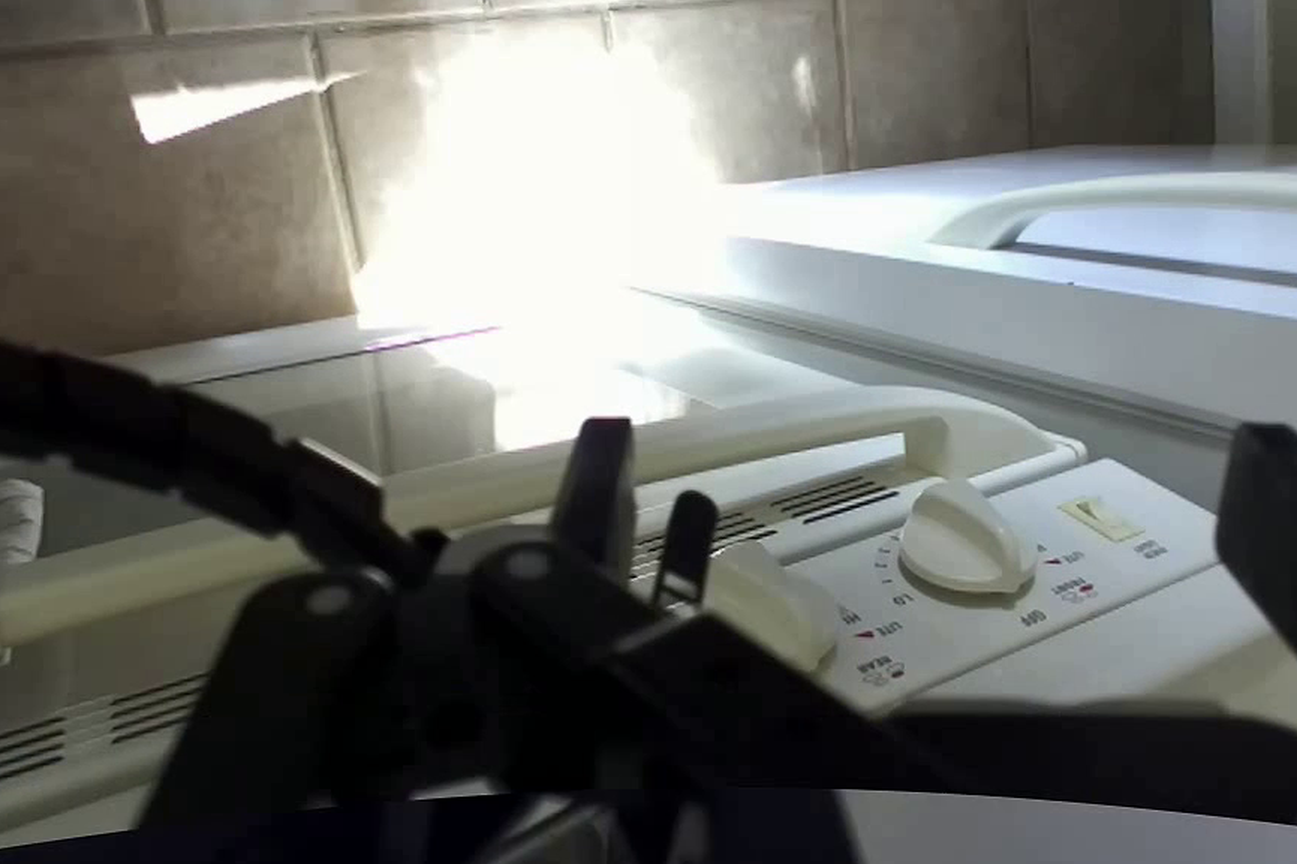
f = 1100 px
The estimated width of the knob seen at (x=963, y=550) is 1.9 inches.
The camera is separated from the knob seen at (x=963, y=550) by 15.6 inches.
